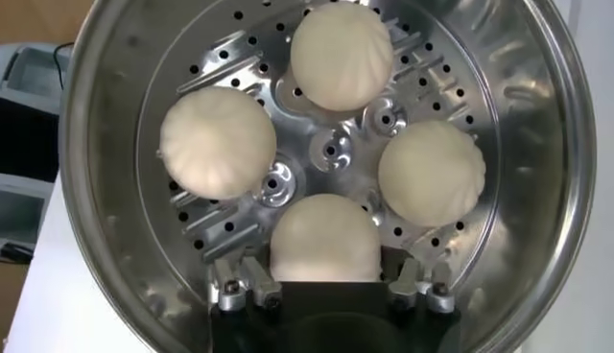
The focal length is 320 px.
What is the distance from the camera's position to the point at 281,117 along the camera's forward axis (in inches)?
9.42

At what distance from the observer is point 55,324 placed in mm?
349

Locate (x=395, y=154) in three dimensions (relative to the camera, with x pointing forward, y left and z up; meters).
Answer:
(0.222, -0.060, 0.016)

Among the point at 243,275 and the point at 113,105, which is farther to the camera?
the point at 113,105

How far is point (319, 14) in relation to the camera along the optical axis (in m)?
0.21

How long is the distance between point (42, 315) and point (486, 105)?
0.50m

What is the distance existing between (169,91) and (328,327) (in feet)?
0.64

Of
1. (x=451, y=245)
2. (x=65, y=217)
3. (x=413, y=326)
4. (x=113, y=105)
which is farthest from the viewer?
(x=65, y=217)

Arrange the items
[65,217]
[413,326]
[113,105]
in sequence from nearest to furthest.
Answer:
1. [413,326]
2. [113,105]
3. [65,217]

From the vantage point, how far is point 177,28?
0.739ft

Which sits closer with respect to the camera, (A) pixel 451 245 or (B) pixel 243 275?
(B) pixel 243 275

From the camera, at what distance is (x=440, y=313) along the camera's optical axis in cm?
14.5

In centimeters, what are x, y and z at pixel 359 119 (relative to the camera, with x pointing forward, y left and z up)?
(24.6, -3.8, 4.6)

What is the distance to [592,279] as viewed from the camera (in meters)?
0.34

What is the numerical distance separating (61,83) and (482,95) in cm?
108.6

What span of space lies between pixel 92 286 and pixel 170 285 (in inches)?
8.96

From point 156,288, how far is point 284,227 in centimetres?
8.7

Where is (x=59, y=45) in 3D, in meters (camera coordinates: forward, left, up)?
(0.876, 0.708, 0.372)

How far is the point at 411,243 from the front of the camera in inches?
9.61

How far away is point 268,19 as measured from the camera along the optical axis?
0.796ft

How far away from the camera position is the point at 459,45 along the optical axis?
25.2 cm

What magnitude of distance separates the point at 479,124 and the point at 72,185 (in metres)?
0.28
